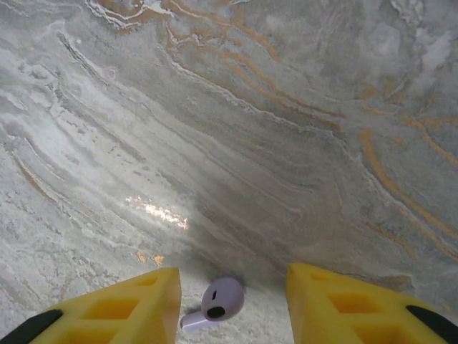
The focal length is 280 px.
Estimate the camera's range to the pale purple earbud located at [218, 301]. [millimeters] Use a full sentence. The pale purple earbud located at [218, 301] has a depth from the camera of 92 millimeters.
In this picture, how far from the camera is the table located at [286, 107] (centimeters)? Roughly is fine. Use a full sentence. The distance from the camera to the table located at [286, 107] is 9 centimeters.
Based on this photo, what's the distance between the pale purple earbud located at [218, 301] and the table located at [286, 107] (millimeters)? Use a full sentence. The segment joining the pale purple earbud located at [218, 301] and the table located at [286, 107] has a length of 67 millimeters.
